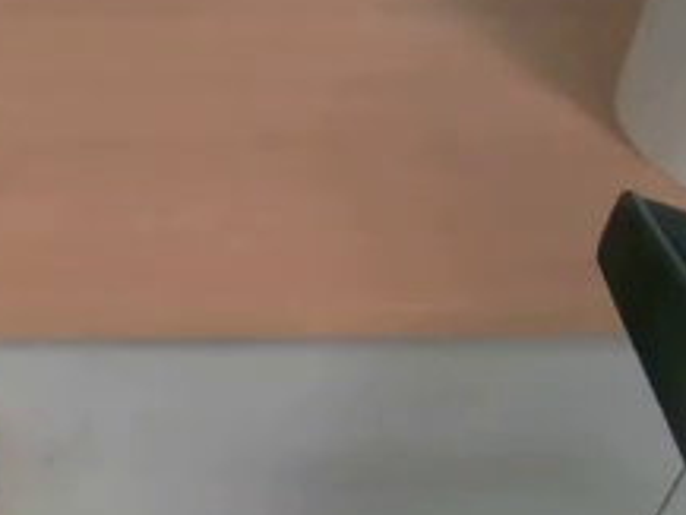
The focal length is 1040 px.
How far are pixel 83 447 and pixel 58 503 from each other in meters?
0.057

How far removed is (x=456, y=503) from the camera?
572 millimetres

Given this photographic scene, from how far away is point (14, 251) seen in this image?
0.447m

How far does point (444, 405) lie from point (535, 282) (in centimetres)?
7.2

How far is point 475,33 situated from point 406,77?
0.068 meters

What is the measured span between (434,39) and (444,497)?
261 millimetres

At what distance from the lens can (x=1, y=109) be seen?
20.65 inches

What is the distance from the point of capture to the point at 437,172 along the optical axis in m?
0.525

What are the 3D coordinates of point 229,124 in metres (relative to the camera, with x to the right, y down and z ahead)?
(-0.060, -0.069, 0.536)

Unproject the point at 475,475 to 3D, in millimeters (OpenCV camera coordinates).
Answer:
(66, 114, 553)

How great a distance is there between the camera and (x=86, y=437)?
19.05 inches

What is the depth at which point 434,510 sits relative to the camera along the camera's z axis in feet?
1.888

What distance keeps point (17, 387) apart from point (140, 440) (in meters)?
0.073

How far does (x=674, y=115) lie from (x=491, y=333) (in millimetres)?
150

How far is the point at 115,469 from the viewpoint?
509 mm

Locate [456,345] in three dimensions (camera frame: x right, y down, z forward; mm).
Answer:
(47, 39, 459)

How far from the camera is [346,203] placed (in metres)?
0.498

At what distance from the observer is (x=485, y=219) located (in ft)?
1.646
